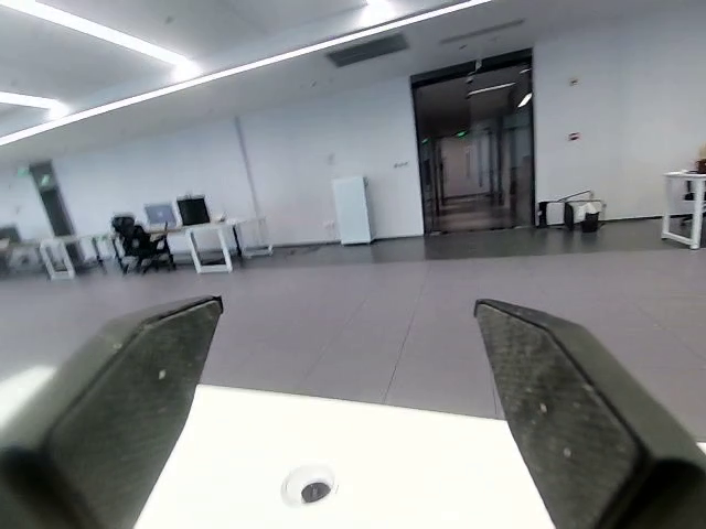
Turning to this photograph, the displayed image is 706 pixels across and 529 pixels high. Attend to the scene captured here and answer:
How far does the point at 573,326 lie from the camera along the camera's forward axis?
68 millimetres

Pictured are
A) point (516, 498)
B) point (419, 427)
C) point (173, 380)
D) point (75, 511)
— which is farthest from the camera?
point (419, 427)

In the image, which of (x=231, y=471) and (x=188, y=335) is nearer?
(x=188, y=335)

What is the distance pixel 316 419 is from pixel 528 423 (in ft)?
1.306

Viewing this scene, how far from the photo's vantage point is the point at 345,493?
0.326 m

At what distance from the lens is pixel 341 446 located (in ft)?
1.261

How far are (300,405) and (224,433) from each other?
0.333 feet

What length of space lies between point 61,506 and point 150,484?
2.1 centimetres

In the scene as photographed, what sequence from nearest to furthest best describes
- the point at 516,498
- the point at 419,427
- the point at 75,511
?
the point at 75,511 < the point at 516,498 < the point at 419,427

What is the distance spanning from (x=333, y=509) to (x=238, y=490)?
10.4 cm

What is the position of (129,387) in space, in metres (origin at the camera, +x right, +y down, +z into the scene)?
(-0.043, 0.020, 0.064)

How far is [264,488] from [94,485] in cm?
33.9

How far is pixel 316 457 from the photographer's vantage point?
37.4 cm

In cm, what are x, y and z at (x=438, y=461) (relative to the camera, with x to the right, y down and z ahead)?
(9.1, 18.5, 34.9)

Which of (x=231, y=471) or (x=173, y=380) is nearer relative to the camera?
(x=173, y=380)

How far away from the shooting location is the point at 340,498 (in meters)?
0.322

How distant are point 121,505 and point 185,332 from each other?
3.5cm

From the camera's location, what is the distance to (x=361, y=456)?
0.367m

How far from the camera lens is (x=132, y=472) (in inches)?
2.56

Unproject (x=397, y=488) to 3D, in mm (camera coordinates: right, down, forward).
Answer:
(45, 199, 325)

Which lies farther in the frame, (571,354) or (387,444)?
(387,444)

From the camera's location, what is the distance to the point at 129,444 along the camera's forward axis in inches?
2.52

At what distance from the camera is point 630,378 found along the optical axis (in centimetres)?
5.6
